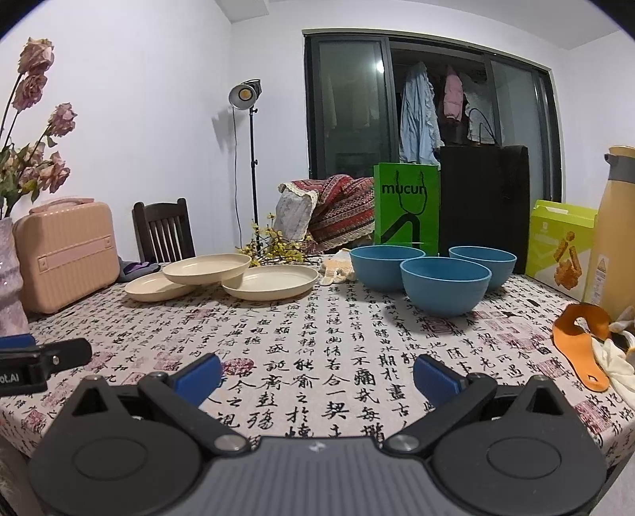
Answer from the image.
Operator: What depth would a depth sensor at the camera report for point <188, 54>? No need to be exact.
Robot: Roughly 1.2 meters.
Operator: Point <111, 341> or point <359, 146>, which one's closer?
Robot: Point <111, 341>.
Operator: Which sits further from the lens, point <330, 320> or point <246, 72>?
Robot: Point <246, 72>.
